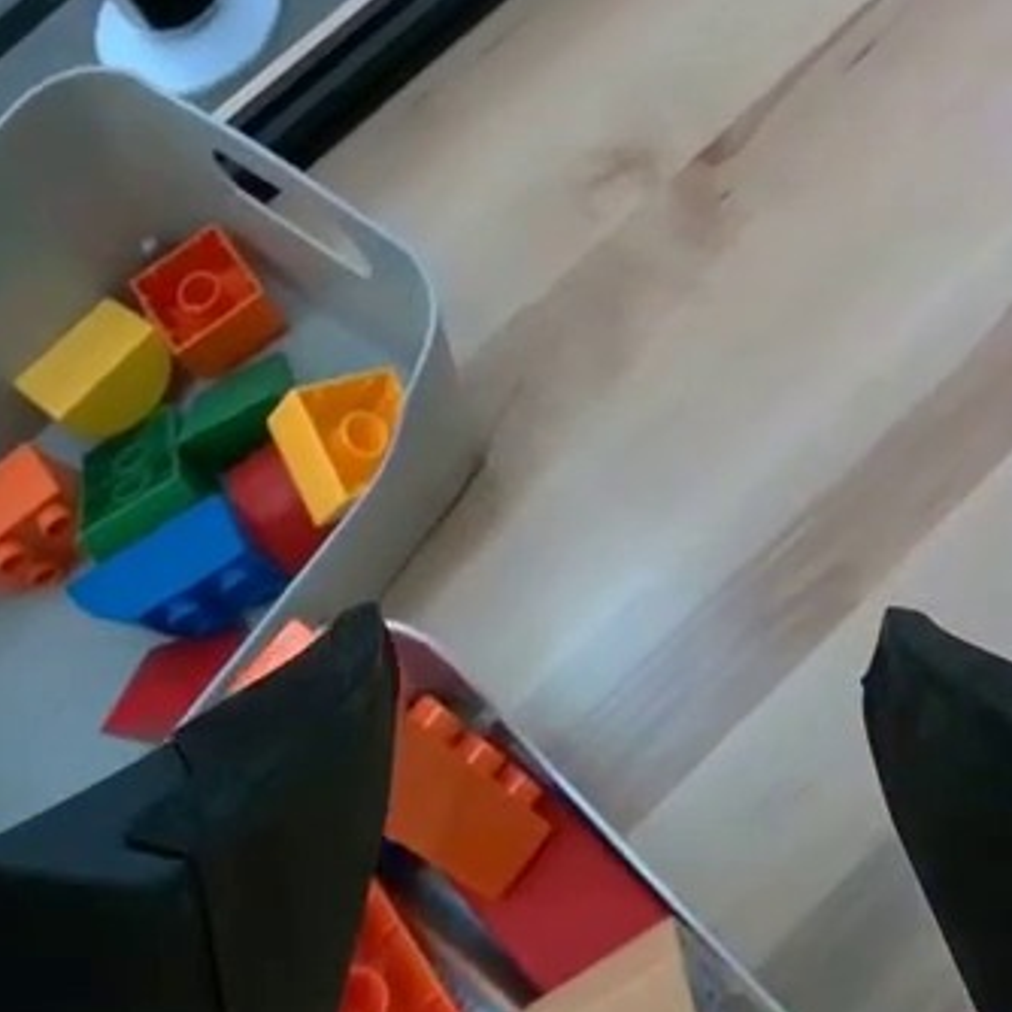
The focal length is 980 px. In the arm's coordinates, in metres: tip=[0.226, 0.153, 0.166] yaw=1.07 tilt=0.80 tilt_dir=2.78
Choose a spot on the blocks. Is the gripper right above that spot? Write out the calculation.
Blocks: pixel (171, 477)
Spot straight below the gripper: (667, 826)
Gap right in the picture ≈ -0.126 m
Gap up in the picture ≈ 0.087 m
Picture right, in the arm's axes = (cos(yaw), sin(yaw)) = (cos(1.07), sin(1.07)) = (0.480, 0.877)
Picture up, in the arm's axes = (-sin(yaw), cos(yaw)) = (-0.877, 0.480)
Move = gap right × picture right + gap up × picture up = -0.126 × (0.480, 0.877) + 0.087 × (-0.877, 0.480) = (-0.137, -0.069) m
Target = tip + move = (0.226, 0.153) + (-0.137, -0.069) = (0.089, 0.084) m
Length of the move = √((-0.137)² + (-0.069)²) = 0.153 m
Lined up (within 0.02 m)? 0.153 ≥ 0.02, so no
